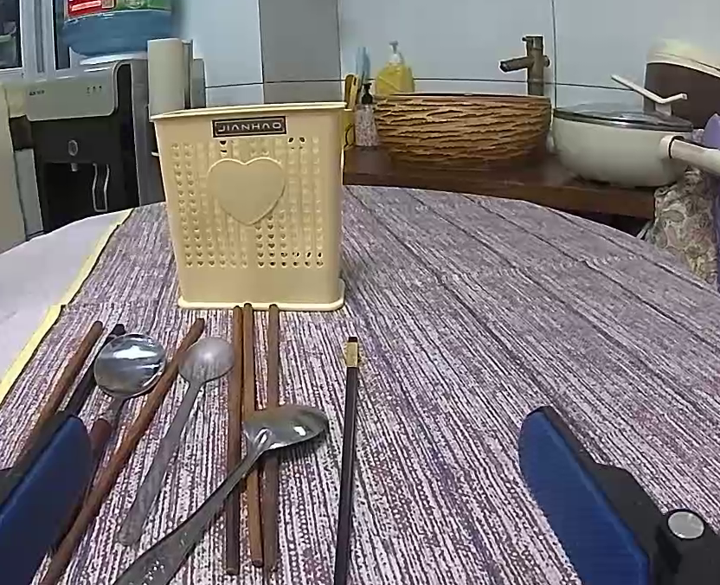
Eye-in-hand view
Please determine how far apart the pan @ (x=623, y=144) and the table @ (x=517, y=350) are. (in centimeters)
They're about 61.9 centimeters apart.

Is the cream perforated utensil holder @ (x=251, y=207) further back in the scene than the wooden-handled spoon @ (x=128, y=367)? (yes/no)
Yes

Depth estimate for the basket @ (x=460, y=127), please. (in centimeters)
Maybe 92.6 centimeters.

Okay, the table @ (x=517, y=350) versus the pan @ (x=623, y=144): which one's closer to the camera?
The table sits closer.

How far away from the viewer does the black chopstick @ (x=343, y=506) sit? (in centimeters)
21.6 centimeters from the camera.

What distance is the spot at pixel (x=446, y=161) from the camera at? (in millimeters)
I'd estimate 979 millimeters.

